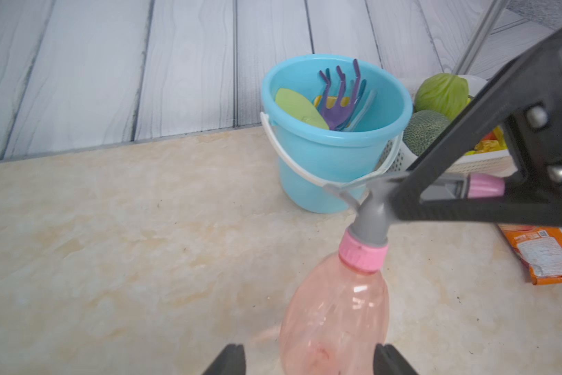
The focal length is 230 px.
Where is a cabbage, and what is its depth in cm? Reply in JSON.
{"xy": [442, 94], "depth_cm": 43.7}
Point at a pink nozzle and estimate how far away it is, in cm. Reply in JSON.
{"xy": [362, 256], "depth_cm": 13.3}
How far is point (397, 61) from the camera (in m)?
0.59
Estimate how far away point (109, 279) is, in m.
0.33
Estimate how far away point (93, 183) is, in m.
0.42
